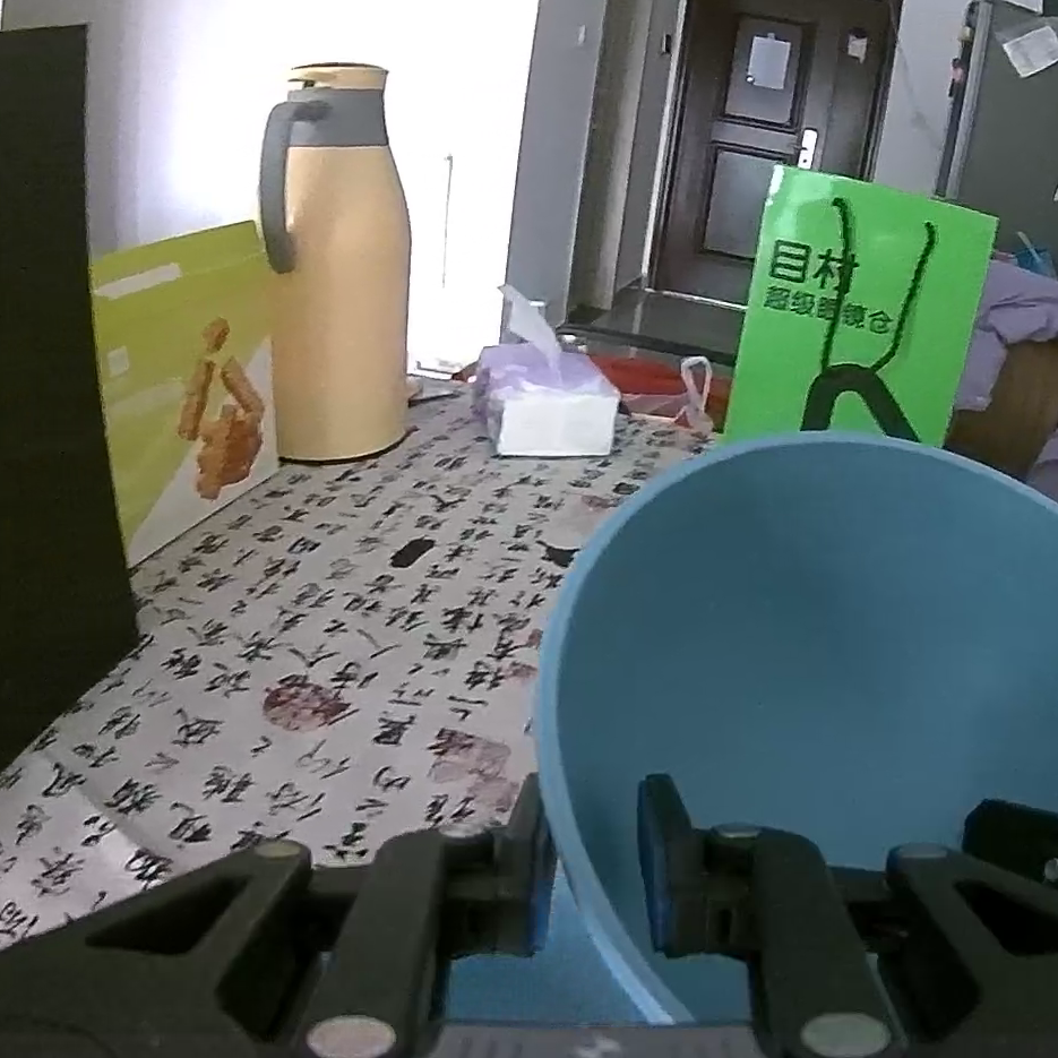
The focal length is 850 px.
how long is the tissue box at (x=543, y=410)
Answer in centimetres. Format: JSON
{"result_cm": 12.8}
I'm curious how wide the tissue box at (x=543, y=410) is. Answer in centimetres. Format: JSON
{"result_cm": 9.0}
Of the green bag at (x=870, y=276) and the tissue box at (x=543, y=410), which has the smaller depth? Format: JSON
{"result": "green bag"}
